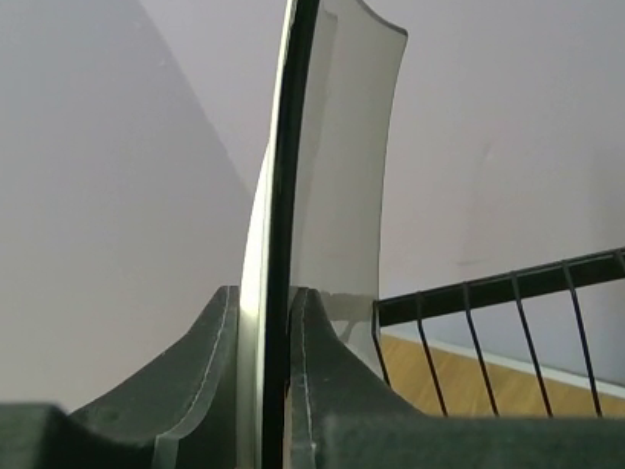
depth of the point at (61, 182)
About 55.2 centimeters.
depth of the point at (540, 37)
About 38.5 centimeters.
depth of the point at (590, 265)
About 26.9 centimeters.
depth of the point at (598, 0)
About 35.1 centimeters.
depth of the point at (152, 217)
About 62.4 centimeters.
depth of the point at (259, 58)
About 54.8 centimeters.
